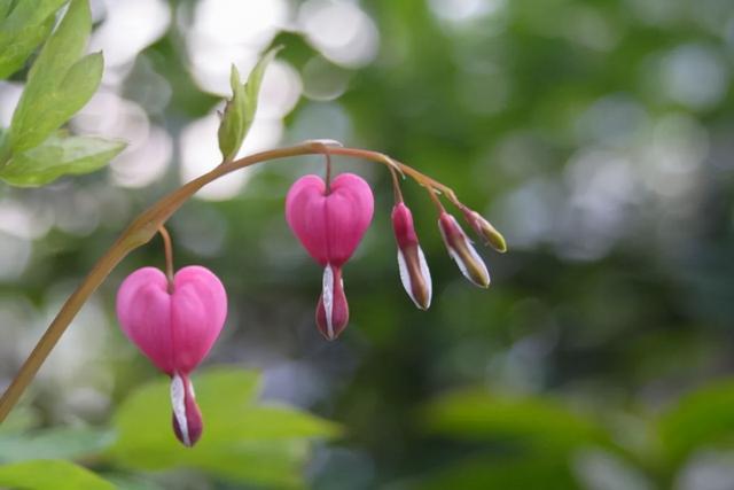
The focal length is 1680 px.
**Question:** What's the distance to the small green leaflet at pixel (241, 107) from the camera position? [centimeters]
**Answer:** 24.4 centimeters

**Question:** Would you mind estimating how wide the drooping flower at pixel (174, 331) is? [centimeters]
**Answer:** 1.4 centimeters

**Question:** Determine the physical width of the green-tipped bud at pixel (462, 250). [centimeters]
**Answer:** 0.4 centimeters

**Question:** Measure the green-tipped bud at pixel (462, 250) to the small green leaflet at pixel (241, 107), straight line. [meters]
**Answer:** 0.038 meters

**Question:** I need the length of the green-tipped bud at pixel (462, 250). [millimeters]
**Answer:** 13 millimeters

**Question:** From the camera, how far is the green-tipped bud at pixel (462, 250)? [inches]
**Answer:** 9.6 inches

